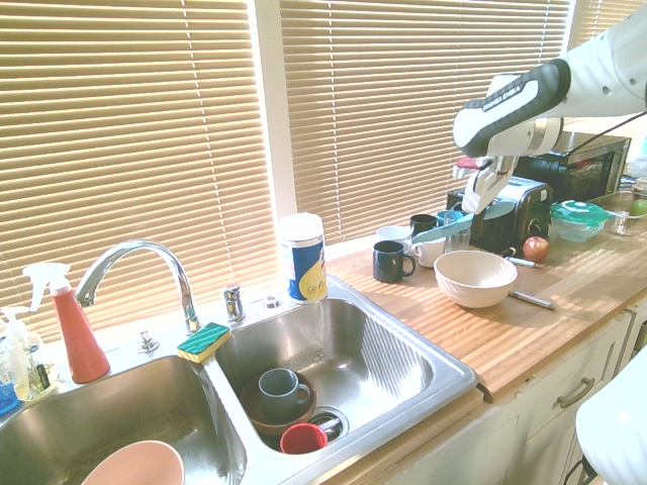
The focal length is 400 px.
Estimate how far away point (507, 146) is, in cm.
66.9
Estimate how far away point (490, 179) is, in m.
0.785
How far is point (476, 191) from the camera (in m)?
0.773
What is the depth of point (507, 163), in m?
0.782
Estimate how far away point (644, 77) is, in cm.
42.0
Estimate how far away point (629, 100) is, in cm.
45.2
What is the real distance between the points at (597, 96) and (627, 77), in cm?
3.5
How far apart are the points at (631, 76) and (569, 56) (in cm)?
8.3
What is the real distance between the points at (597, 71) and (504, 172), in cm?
35.7
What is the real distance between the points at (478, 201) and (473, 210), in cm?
2.1
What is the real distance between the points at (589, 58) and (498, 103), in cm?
13.3
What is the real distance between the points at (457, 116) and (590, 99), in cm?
23.3
